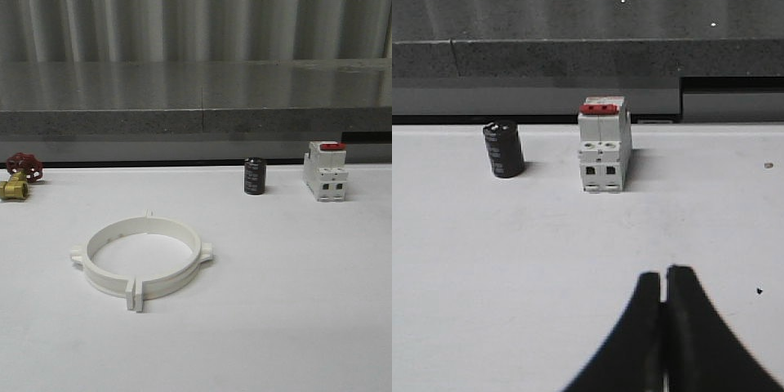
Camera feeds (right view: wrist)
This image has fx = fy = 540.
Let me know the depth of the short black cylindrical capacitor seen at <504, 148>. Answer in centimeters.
48.2 cm

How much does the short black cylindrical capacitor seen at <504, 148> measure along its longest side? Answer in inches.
2.1 in

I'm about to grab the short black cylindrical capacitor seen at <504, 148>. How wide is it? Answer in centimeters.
2.8 cm

